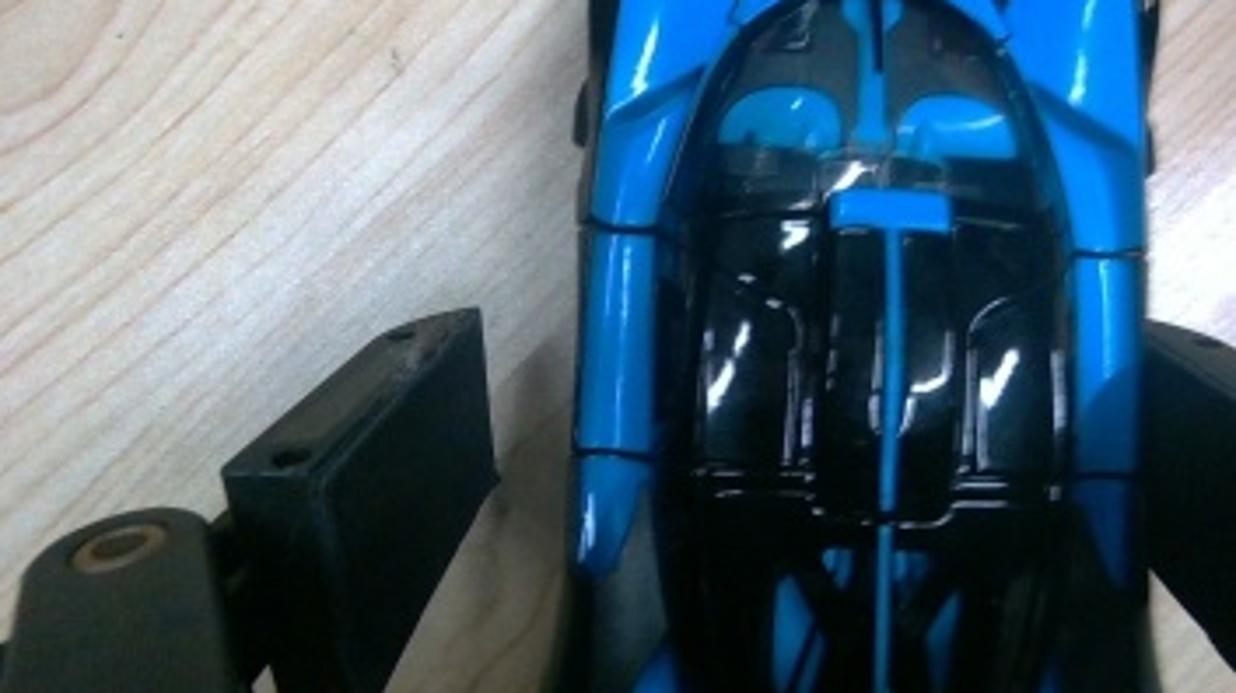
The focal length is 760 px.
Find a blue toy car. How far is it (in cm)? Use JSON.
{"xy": [859, 127], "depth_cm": 7.2}
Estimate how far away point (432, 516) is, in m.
0.078
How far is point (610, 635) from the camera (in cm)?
6.9
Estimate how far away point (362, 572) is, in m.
0.065
